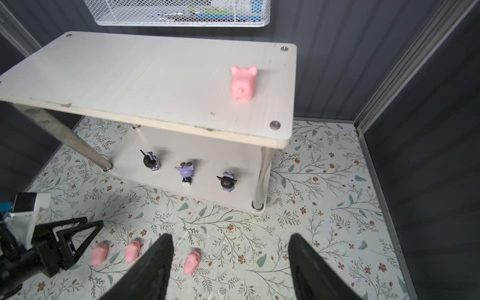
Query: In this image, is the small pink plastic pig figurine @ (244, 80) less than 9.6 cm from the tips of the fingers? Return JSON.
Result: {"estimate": false}
